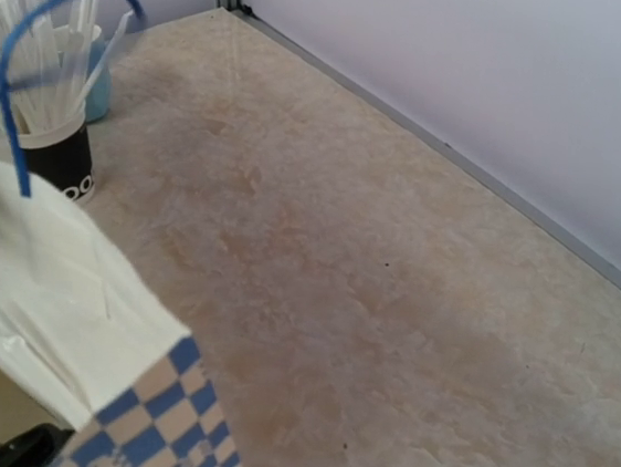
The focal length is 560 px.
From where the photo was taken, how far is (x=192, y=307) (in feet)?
1.611

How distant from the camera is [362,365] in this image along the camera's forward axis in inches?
17.75

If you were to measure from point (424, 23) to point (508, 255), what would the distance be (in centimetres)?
29.6

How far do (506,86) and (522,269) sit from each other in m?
0.200

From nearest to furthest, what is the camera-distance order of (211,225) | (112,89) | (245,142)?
(211,225), (245,142), (112,89)

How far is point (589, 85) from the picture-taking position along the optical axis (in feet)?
1.624

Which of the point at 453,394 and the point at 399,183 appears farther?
the point at 399,183

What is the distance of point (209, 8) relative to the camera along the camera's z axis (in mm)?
996

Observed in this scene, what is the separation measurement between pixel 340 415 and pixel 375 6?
520 mm

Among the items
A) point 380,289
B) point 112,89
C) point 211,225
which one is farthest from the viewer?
point 112,89

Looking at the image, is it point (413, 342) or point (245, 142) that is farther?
point (245, 142)

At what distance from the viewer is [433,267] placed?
1.732 ft

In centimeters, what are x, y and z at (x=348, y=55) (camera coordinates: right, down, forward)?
(5.6, -25.6, 79.3)

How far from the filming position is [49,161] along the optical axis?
52.4 centimetres

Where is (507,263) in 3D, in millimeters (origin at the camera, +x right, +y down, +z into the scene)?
(192, 30, 532)

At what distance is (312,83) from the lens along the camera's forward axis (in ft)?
2.508

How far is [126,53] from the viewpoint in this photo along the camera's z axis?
83.2cm

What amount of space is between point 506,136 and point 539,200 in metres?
0.081

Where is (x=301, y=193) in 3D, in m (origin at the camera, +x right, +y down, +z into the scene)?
(-0.010, -0.043, 0.600)

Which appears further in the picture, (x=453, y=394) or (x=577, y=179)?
(x=577, y=179)

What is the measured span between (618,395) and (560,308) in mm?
97

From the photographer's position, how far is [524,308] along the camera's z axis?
493 mm

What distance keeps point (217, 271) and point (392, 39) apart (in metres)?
0.389
